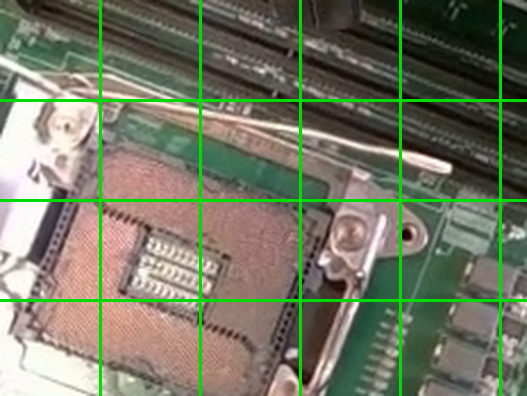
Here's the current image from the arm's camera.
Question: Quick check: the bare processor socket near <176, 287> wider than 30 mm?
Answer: yes

